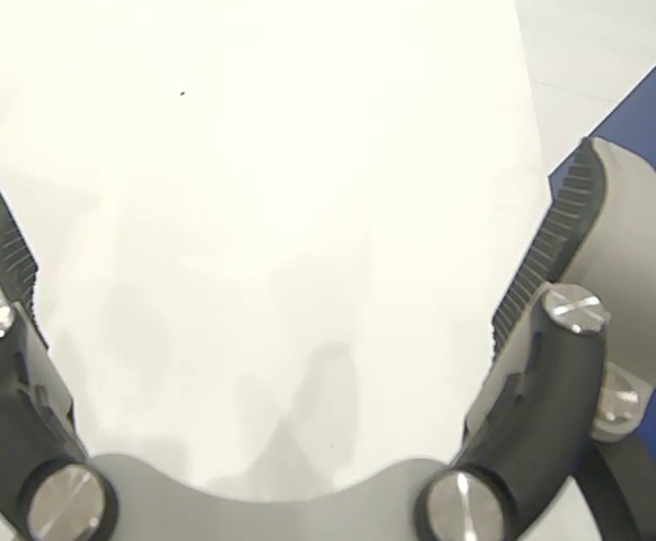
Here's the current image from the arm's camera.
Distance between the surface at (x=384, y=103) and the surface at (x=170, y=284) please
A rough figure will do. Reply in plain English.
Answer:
That's roughly 183 millimeters.
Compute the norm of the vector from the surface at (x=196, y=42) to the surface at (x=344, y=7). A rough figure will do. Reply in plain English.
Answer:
120 millimeters or so.
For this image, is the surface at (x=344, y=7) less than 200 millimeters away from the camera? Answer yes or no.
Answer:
No
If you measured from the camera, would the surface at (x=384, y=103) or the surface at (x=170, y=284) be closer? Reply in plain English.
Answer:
The surface at (x=170, y=284), I think.
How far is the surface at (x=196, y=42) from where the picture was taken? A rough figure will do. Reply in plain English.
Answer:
332 millimeters, roughly.
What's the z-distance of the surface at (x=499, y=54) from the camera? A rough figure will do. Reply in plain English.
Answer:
It's about 391 millimeters away.
